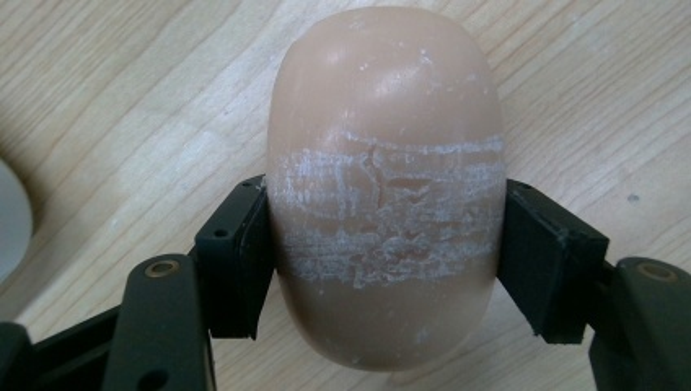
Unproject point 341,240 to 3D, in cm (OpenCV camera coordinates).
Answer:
(-0.1, 0.9, 6.9)

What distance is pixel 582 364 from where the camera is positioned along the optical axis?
0.115 m

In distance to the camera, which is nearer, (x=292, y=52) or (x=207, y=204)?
(x=292, y=52)

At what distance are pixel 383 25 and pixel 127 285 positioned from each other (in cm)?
6.7

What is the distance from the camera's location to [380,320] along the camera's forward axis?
72mm

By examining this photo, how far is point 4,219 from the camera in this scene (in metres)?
0.093

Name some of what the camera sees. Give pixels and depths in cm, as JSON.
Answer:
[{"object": "soap bar", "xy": [383, 180], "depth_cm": 6.6}]

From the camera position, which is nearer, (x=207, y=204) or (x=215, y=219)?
(x=215, y=219)

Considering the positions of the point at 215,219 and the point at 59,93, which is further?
the point at 59,93

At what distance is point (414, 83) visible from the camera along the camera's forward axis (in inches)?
2.52

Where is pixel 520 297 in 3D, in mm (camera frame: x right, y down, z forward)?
(38, 22, 76)

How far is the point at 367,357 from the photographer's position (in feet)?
0.250

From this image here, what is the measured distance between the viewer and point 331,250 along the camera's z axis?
0.070m

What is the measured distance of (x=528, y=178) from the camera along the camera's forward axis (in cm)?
10.3

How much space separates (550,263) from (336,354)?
0.157ft

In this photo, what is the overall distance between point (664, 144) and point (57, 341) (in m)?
0.149

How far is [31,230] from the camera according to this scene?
0.102 m

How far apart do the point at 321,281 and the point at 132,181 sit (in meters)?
0.072
